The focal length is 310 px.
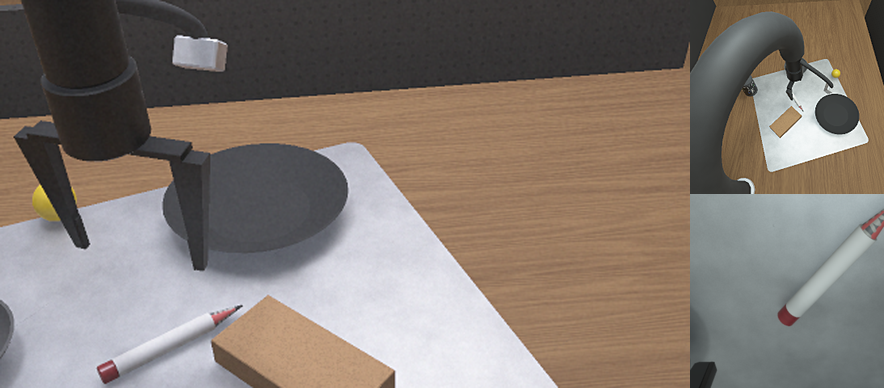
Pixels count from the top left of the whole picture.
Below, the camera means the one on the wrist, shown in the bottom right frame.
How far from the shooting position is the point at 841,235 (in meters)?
0.21

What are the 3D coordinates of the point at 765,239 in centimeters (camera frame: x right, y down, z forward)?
(-1.5, -3.6, 22.2)

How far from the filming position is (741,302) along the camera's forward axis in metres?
0.26

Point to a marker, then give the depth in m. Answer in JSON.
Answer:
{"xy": [835, 265], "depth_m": 0.209}

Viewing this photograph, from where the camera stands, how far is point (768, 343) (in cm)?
28.4

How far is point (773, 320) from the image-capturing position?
26.7 centimetres

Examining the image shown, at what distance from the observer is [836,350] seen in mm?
279

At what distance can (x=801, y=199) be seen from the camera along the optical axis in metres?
0.20

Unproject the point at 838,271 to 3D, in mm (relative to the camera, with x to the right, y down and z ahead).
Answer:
(35, -13, 212)

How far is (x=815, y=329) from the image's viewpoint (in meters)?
0.27

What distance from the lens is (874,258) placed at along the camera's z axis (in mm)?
219
